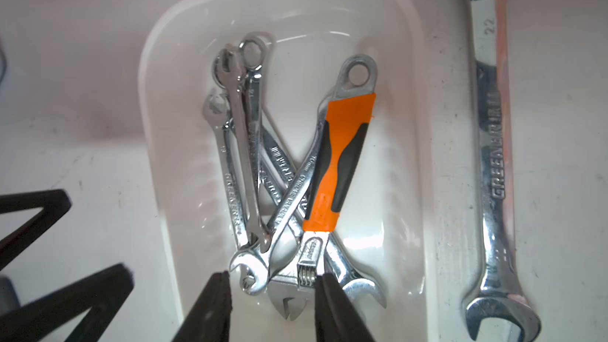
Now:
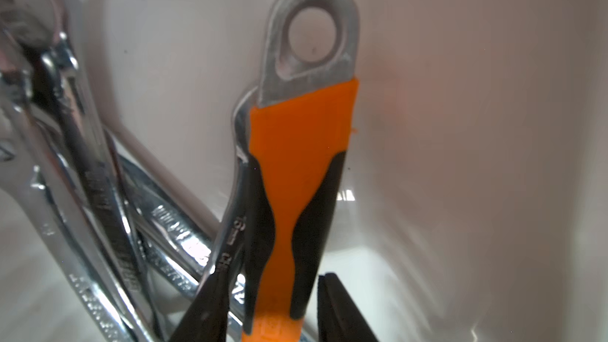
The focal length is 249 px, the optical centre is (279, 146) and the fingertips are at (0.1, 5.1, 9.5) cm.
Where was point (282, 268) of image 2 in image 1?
[331, 180]
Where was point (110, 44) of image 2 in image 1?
[271, 71]
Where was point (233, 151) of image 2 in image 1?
[315, 127]
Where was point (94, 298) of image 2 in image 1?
[233, 189]
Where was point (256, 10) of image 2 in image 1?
[336, 64]
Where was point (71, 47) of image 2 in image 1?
[260, 71]
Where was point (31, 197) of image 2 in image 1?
[221, 131]
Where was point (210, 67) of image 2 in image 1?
[311, 86]
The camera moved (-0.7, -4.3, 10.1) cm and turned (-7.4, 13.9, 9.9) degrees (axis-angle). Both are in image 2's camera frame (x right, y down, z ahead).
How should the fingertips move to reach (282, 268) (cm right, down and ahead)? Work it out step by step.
In image 1: (331, 180)
Lens distortion: small
With the camera's turn undone = (331, 180) rotated by (7.4, -13.9, -9.9) degrees = (272, 143)
Parallax in y = 143 − 268 = -125 px
Pixels from centre = 143 − 146 = -3 px
Depth = (focal length × move down − pixels from centre × move ahead) / parallax = (249 × (-4.3) − (-3) × 10.1) / (-125) = (-1070.7 − (-30.3)) / (-125) = -1040.4 / (-125) = 8.3 cm
Right of the camera ≈ 0.1 cm
Down from the camera ≈ 3.8 cm
Offset = (right, down, depth) − fingertips = (0.1, 3.8, 8.3) − (0.1, 5.1, 9.5) = (0.0, -1.3, -1.2) cm
Is that point where the fingertips would close? maybe
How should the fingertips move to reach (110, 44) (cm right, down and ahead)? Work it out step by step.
In image 1: (271, 71)
Lens distortion: small
With the camera's turn undone = (271, 71) rotated by (7.4, -13.9, -9.9) degrees = (190, 38)
Parallax in x = 190 − 110 = 80 px
Pixels from centre = 190 − 279 = -89 px
Depth = (focal length × move right − pixels from centre × move ahead) / parallax = (249 × (-0.7) − (-89) × 10.1) / 80 = (-174.3 − (-898.9)) / 80 = 724.6 / 80 = 9.1 cm
Right of the camera ≈ -6.2 cm
Down from the camera ≈ -3.5 cm
Offset = (right, down, depth) − fingertips = (-6.2, -3.5, 9.1) − (0.1, 5.1, 9.5) = (-6.3, -8.6, -0.4) cm
Is that point where the fingertips would close? no
